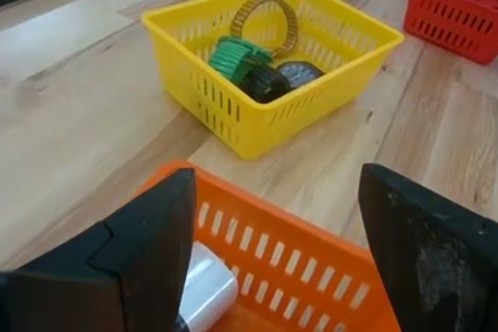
Distance to the camera of the orange bin located at x=279, y=252, compared with the yellow bin located at x=268, y=68: closer.
For the yellow bin located at x=268, y=68 versus the orange bin located at x=279, y=252 in the camera frame, the vertical direction is up.
